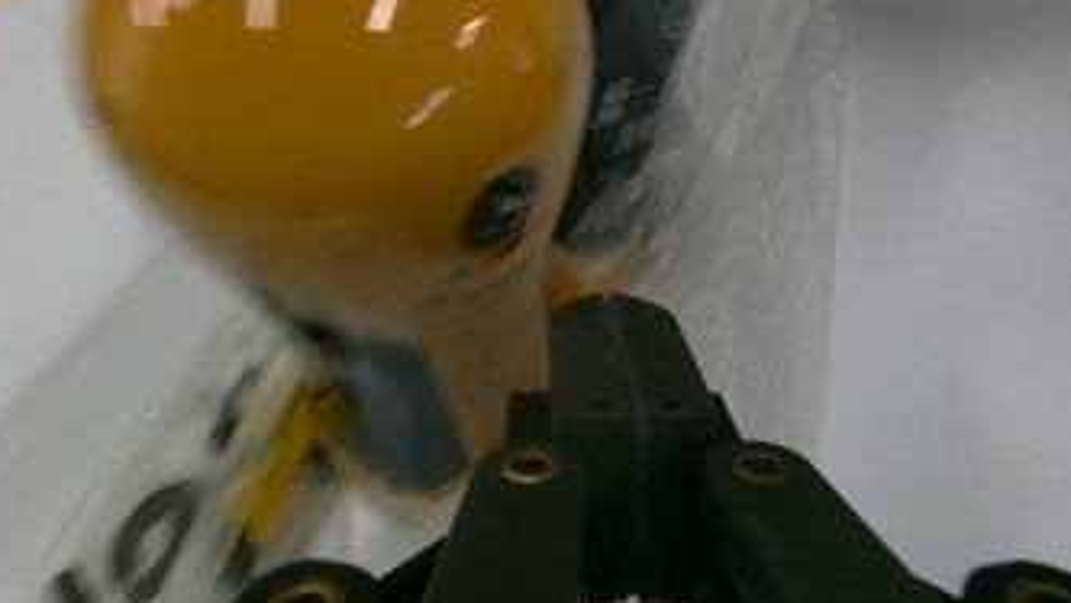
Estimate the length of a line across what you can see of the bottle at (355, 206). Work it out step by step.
Physical size ~ 4.9 cm
Edges: (159, 206), (559, 206)
Size in the image = 559 - 159 = 400 px
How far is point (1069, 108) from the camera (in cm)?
24.6
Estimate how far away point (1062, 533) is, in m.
0.171
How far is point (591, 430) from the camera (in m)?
0.081
